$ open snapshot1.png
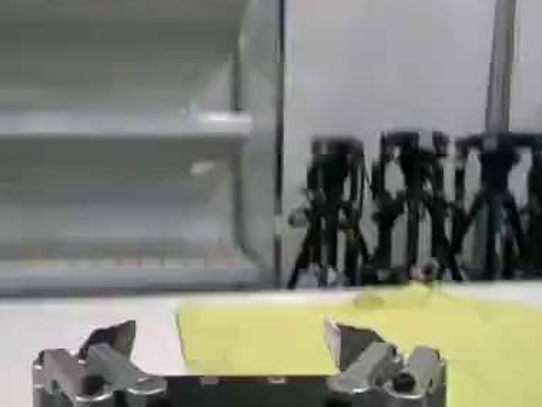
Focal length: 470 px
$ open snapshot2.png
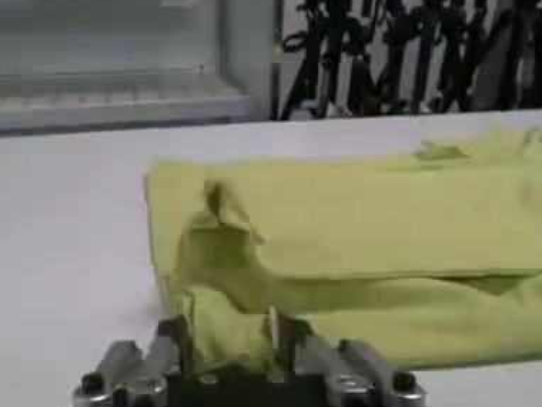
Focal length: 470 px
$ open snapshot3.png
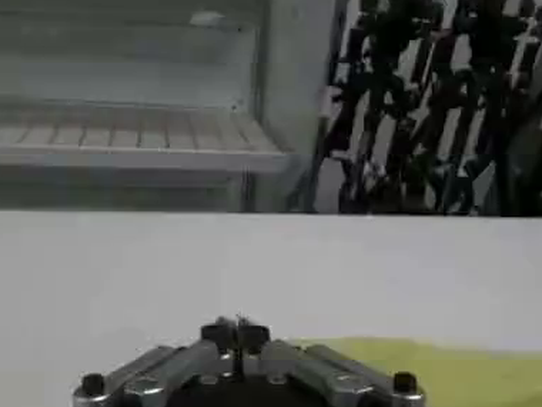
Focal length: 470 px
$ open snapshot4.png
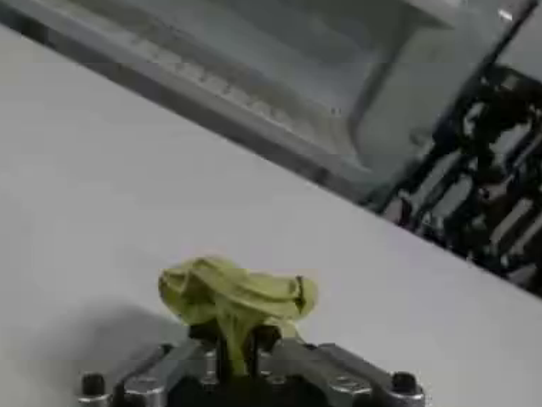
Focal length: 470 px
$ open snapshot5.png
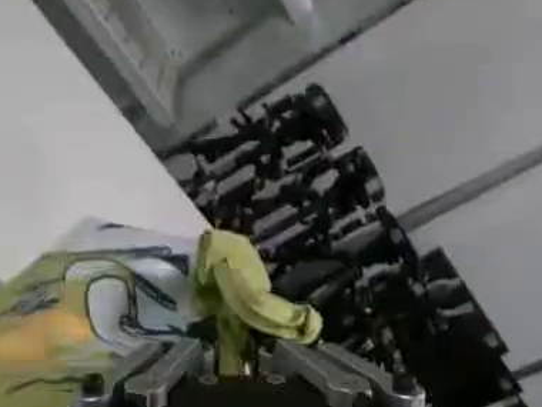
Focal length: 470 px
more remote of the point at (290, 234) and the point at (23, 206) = point at (290, 234)
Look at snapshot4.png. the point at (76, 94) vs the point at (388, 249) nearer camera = point at (76, 94)
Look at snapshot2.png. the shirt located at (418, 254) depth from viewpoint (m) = 0.31
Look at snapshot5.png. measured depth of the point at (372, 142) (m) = 1.87
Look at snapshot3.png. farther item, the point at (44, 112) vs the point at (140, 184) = point at (140, 184)
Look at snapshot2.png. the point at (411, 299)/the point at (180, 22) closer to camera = point at (411, 299)
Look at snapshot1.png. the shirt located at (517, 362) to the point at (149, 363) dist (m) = 0.39
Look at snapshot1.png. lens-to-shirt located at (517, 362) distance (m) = 0.53
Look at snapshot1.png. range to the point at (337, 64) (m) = 1.85
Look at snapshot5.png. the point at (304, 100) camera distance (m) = 1.34
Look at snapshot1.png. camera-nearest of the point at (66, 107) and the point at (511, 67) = point at (66, 107)
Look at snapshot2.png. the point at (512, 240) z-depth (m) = 0.34
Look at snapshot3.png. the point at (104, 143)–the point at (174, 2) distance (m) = 0.47
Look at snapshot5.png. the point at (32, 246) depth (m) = 0.29
